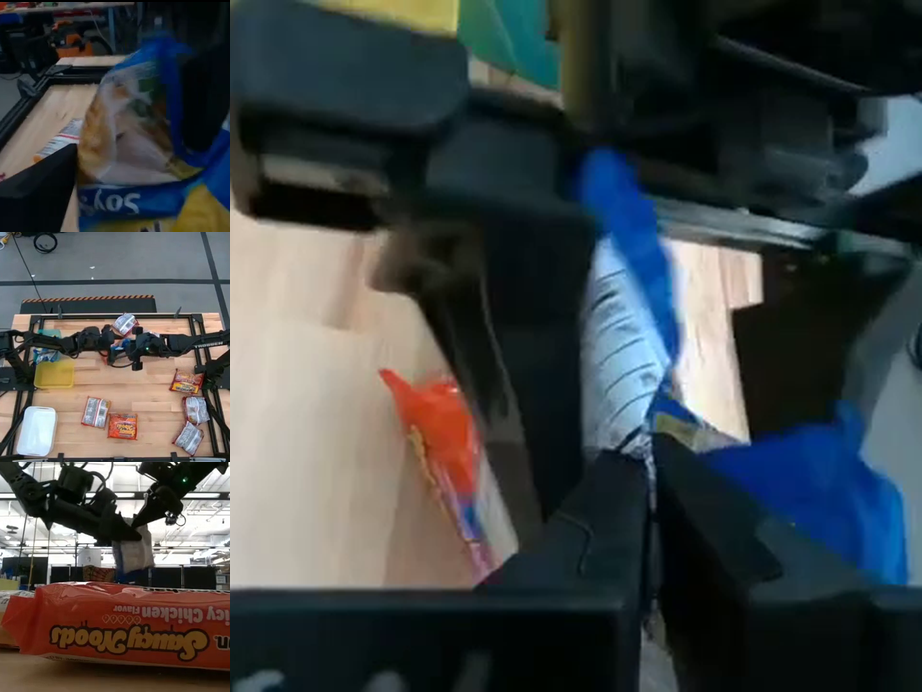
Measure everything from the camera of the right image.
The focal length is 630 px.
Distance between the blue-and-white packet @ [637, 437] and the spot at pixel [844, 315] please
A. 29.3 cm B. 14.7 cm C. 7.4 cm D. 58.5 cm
C
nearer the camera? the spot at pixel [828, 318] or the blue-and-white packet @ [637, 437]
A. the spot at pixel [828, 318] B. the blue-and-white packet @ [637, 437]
B
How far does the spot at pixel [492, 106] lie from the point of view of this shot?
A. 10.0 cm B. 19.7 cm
A
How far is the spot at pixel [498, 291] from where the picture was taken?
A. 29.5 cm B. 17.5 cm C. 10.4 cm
C
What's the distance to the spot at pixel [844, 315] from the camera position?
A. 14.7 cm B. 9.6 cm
A
